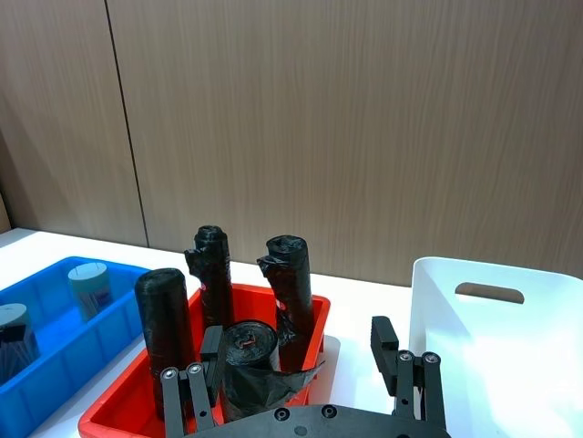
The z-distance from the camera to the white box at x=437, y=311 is 18.9 inches.
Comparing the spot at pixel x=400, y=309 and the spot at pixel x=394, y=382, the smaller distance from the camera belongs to the spot at pixel x=394, y=382.
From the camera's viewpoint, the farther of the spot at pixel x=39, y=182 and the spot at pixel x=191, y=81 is the spot at pixel x=39, y=182.
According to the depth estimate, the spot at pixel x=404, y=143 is 20.9 inches from the camera.
